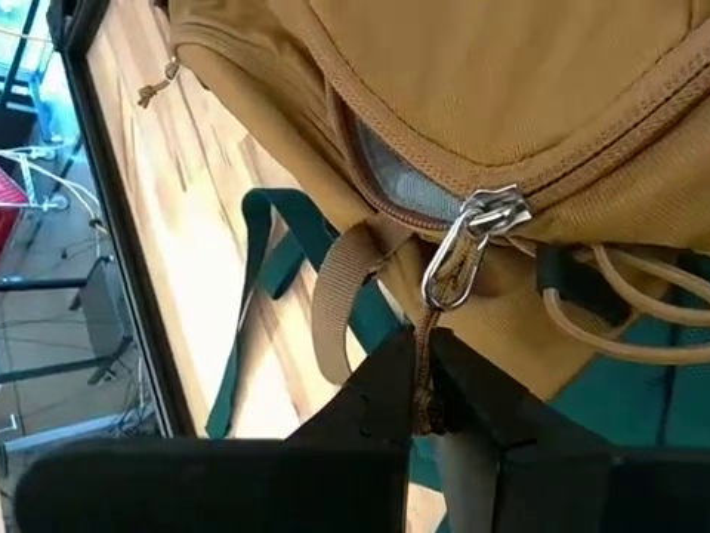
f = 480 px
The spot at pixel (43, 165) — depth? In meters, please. 3.545 m
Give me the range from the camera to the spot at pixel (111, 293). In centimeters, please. 287.2 cm
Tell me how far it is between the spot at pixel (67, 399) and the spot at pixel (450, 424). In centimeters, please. 362.6 cm
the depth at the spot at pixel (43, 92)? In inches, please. 132.2 in
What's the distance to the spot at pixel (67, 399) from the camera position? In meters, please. 3.093 m
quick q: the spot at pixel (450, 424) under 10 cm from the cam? yes
